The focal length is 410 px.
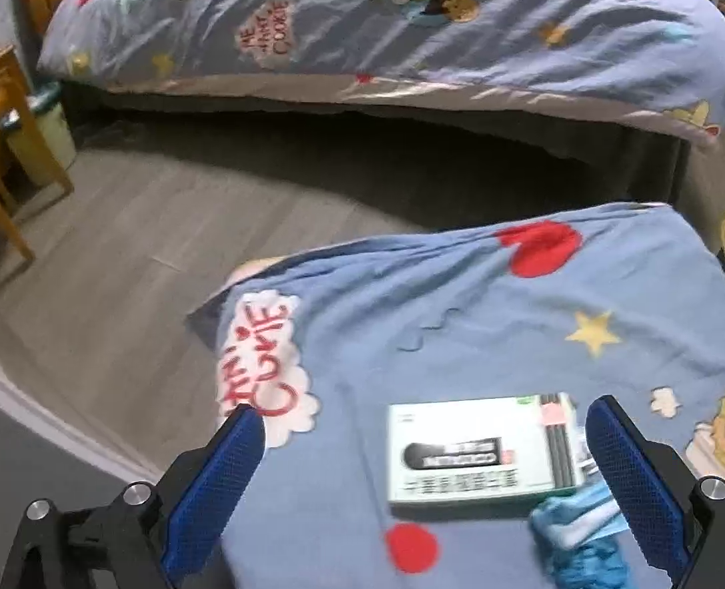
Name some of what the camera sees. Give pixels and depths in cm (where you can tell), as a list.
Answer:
- blue cartoon-print cloth (493, 332): 32.6 cm
- bed (399, 5): 55.1 cm
- crumpled blue wrapper (587, 558): 18.5 cm
- small green bin (49, 125)
- grey wood floor (127, 251): 78.6 cm

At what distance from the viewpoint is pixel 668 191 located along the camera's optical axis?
53.4 cm

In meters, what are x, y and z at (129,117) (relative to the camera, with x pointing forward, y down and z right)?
(1.198, -0.612, -0.855)

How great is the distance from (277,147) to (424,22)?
49.7 cm

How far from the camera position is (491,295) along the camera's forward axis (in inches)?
13.57

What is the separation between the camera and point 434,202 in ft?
2.529

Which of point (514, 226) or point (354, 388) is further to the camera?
point (514, 226)

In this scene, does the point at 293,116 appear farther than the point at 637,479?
Yes

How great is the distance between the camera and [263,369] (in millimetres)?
310

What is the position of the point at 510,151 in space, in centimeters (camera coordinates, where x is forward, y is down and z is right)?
(85.0, -32.8, 32.9)

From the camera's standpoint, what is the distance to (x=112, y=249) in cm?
79.6

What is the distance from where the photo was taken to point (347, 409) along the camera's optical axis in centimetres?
29.6

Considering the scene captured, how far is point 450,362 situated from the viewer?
31.5 cm

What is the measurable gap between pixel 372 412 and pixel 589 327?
0.657 feet

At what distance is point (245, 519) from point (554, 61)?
63.7 cm

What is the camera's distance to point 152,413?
0.561m

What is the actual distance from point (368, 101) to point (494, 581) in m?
0.695

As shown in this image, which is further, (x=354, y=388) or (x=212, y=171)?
(x=212, y=171)
